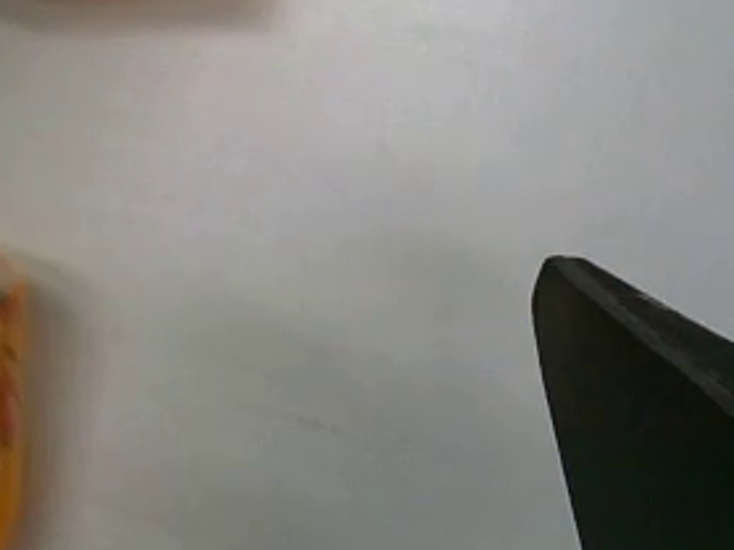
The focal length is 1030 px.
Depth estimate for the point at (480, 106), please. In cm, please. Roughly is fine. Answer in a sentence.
The point at (480, 106) has a depth from the camera of 29 centimeters.

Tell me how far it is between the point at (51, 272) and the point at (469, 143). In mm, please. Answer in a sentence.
The distance of the point at (51, 272) from the point at (469, 143) is about 126 millimeters.

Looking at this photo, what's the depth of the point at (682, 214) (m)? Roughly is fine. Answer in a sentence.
Relative to the camera, the point at (682, 214) sits at a depth of 0.29 meters.

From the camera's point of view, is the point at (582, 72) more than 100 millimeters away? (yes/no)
yes

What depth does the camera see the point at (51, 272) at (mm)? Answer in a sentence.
In camera coordinates, the point at (51, 272) has a depth of 295 millimeters.

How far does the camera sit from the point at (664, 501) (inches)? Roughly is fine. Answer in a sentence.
The distance from the camera to the point at (664, 501) is 4 inches.

